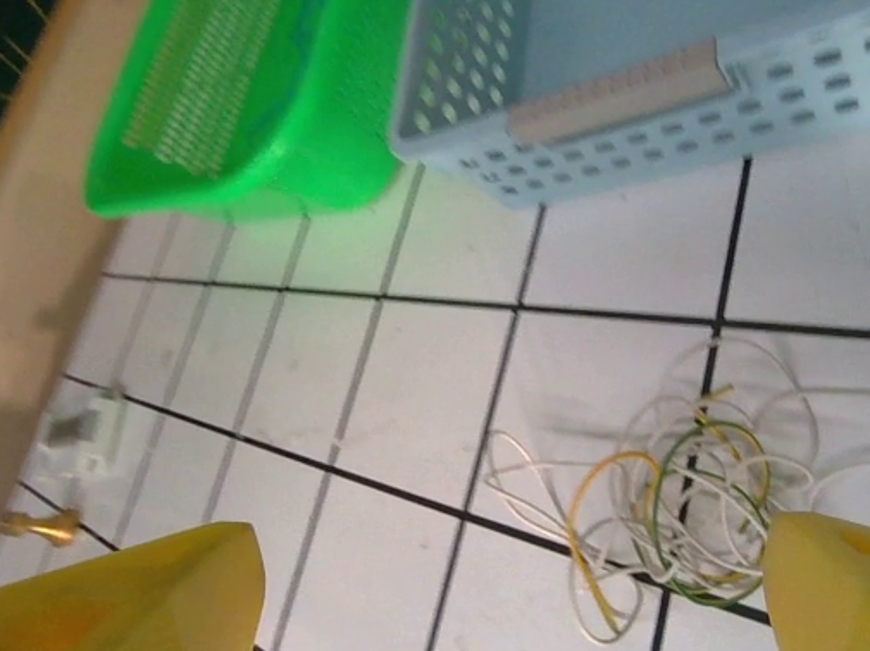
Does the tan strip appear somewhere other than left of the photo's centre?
yes

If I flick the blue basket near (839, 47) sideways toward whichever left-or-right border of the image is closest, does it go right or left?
right

